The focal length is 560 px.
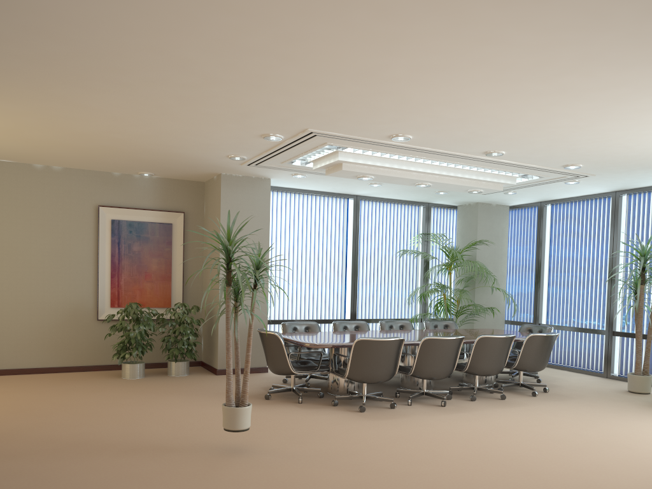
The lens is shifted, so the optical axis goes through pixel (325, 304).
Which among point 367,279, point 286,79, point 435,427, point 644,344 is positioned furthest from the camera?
point 367,279

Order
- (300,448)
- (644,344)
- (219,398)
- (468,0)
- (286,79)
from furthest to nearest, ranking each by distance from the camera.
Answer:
(644,344) > (219,398) > (300,448) > (286,79) > (468,0)

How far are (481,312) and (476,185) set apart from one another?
301 centimetres

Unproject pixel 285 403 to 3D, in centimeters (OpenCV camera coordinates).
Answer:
(-48, 119, 672)

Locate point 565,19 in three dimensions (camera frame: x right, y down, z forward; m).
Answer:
(1.40, -1.66, 3.28)

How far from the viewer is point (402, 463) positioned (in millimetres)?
4610

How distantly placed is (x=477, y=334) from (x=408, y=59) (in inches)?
198

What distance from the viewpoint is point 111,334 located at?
8.22 m

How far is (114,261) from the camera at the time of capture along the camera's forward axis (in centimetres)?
861

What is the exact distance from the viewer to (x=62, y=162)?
7870 mm

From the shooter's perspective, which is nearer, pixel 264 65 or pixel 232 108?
pixel 264 65

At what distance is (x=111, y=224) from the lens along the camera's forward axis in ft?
28.1

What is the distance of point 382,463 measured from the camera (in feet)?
15.1

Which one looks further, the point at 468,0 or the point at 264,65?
the point at 264,65

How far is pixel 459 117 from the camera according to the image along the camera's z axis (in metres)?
5.27

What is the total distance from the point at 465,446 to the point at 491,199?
20.8ft

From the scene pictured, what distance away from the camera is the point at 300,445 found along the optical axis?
503 centimetres

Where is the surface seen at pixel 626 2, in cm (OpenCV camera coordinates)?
(164, -165, 306)

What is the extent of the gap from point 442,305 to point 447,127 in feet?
18.2

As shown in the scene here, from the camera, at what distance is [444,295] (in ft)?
31.6

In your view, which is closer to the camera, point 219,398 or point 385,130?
point 385,130

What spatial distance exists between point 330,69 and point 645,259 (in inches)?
227

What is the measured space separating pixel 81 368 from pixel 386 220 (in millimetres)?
5907
